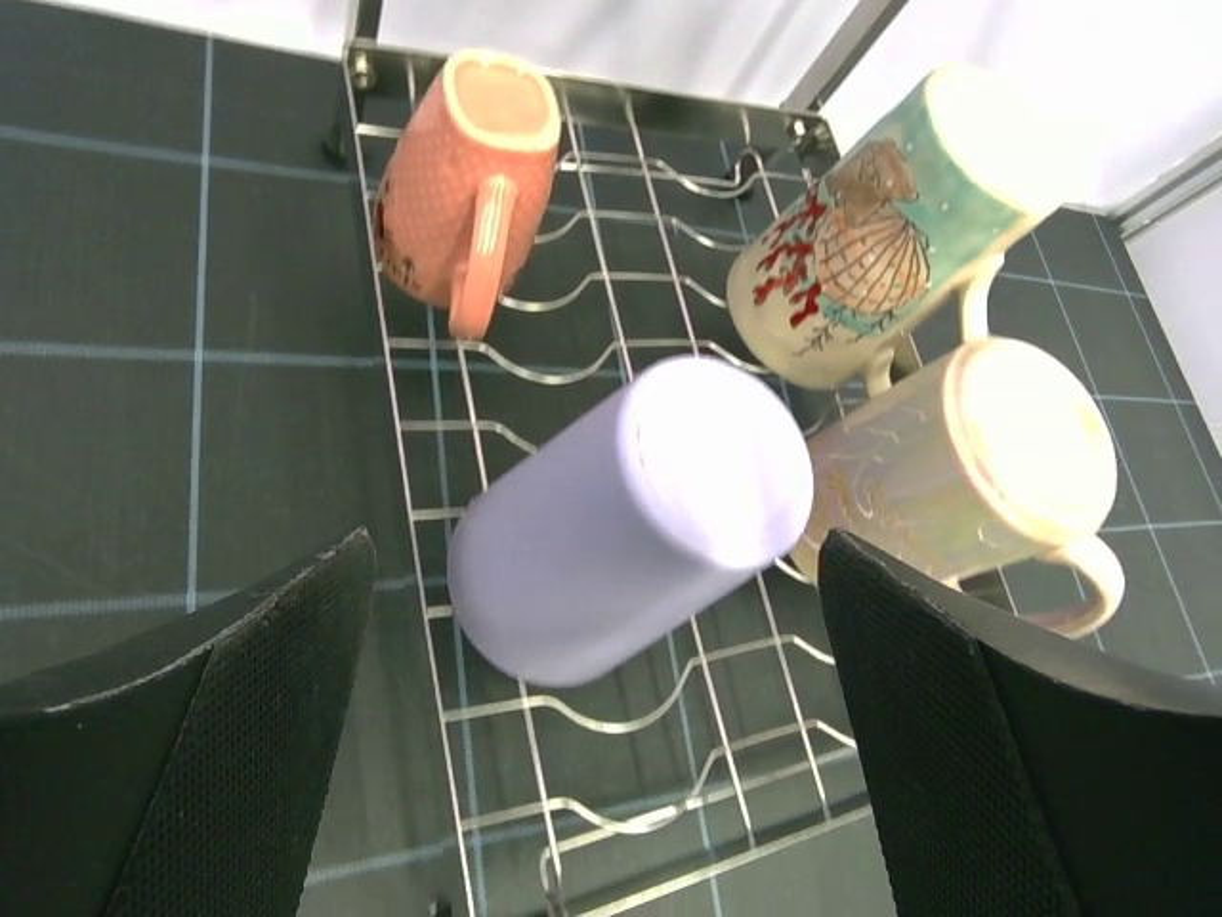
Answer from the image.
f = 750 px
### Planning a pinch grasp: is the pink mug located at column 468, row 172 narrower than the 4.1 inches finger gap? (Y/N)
Y

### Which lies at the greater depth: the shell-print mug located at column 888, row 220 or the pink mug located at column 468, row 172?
shell-print mug

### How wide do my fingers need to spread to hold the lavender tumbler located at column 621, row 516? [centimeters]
6.6

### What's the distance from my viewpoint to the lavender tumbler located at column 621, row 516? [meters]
0.191

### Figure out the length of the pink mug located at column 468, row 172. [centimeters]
10.1

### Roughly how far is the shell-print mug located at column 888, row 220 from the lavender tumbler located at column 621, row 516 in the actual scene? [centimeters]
19.7

